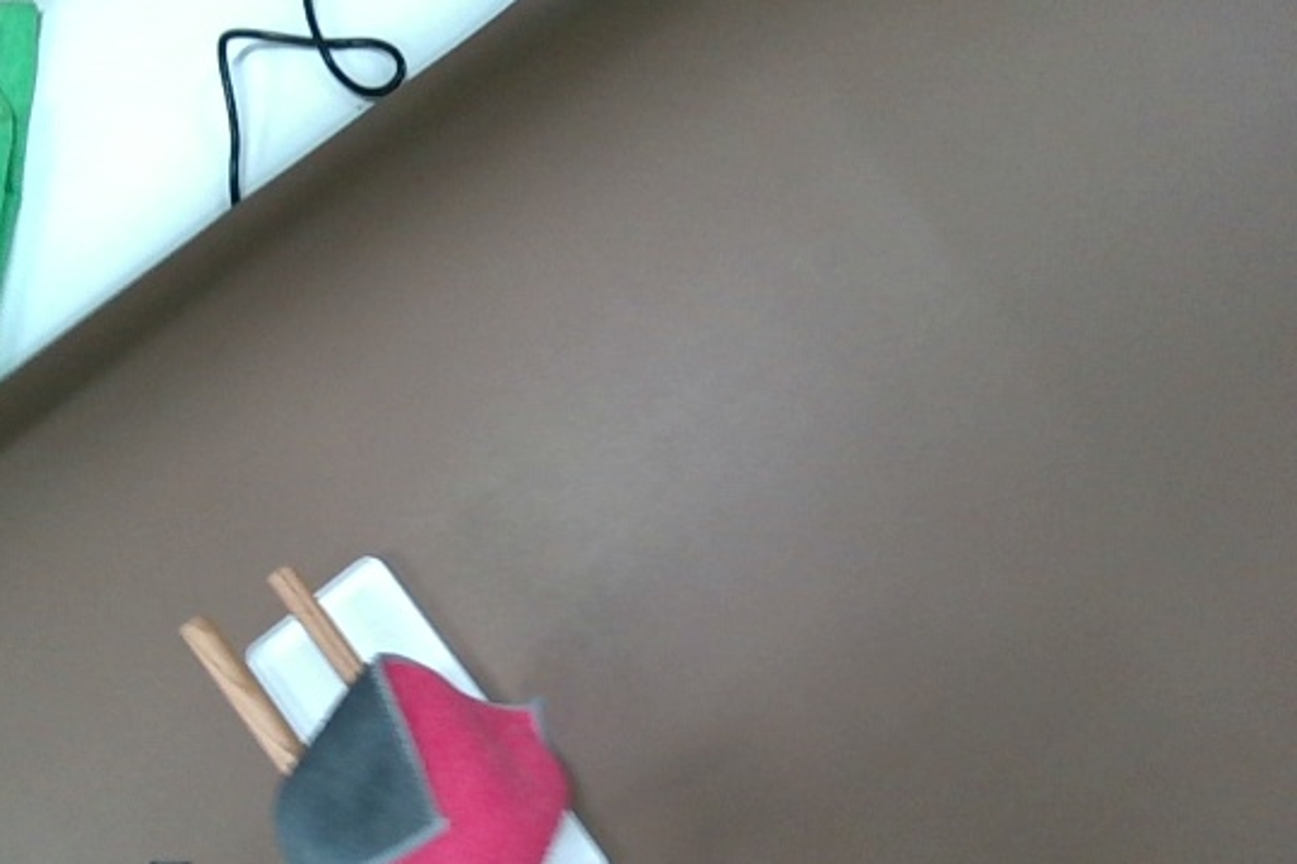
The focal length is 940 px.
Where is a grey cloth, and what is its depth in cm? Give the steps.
Location: (352, 807)
Endpoints: (274, 804), (417, 754)
Span in the image = √((417 − 274)² + (804 − 754)²) = 151 px
Actual span ≈ 6.8 cm
Distance from the camera = focal length × actual span / span in the image = 940 × 6.8 / 151 = 42.3 cm
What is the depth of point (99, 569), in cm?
59.4
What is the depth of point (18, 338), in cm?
61.0
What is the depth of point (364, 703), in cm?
43.8
